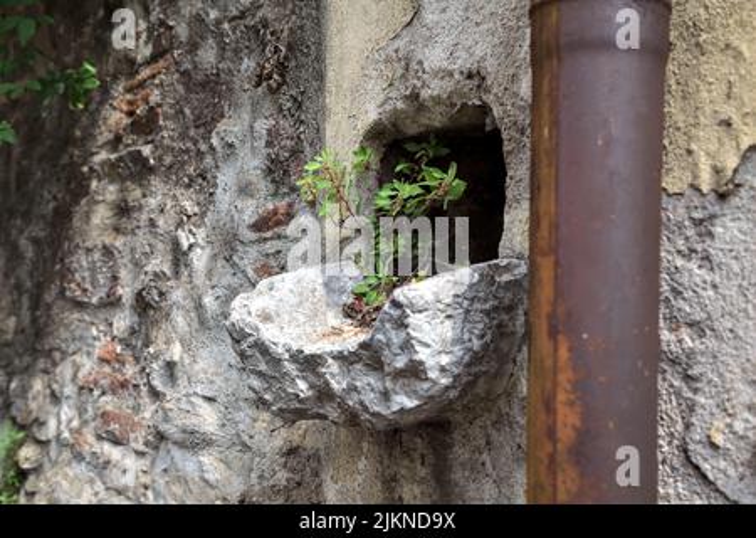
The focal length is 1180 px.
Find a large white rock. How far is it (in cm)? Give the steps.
Pixel: (383, 357)
Endpoints: (242, 357), (525, 330)
Size in pixels = √((525 − 242)² + (357 − 330)²) = 284 px
Physical size ≈ 20.5 cm
Distance = focal length × physical size ÷ size in pixels = 1180 × 20.5 ÷ 284 = 85.2 cm
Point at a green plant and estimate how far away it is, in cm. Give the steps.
Pixel: (387, 202)
Endpoints: (346, 310), (412, 142)
Size in pixels = √((412 − 346)² + (310 − 142)²) = 180 px
Physical size ≈ 14.6 cm
Distance = focal length × physical size ÷ size in pixels = 1180 × 14.6 ÷ 180 = 95.7 cm
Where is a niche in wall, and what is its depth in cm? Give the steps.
Pixel: (472, 170)
Endpoints: (444, 126), (498, 256)
Size in pixels = √((498 − 444)² + (256 − 126)²) = 141 px
Physical size ≈ 12.3 cm
Distance = focal length × physical size ÷ size in pixels = 1180 × 12.3 ÷ 141 = 102.9 cm
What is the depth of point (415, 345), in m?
0.819
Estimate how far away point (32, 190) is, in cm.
136.3
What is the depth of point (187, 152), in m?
1.185
